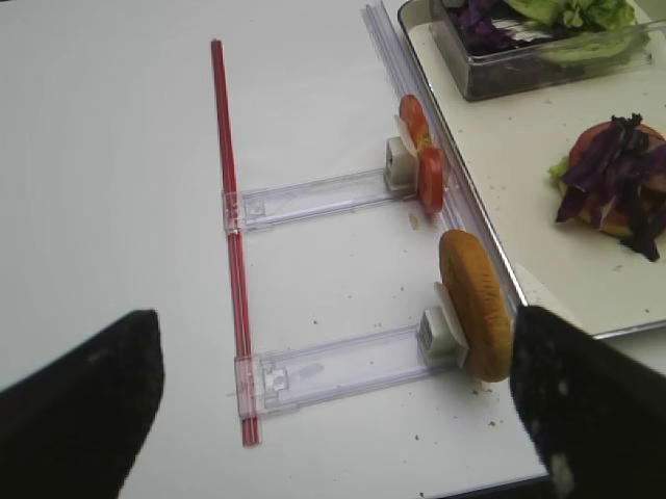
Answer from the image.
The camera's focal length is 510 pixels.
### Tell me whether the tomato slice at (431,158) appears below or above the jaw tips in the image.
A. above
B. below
A.

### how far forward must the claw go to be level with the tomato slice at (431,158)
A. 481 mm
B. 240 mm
B.

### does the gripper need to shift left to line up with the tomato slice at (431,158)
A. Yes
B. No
B.

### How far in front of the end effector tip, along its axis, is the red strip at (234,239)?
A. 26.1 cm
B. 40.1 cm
A.

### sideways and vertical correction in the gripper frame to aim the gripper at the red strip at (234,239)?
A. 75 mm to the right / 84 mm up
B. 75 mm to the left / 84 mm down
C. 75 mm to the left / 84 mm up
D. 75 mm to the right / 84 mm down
B.

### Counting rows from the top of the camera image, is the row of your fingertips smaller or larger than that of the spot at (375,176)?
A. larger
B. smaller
A.

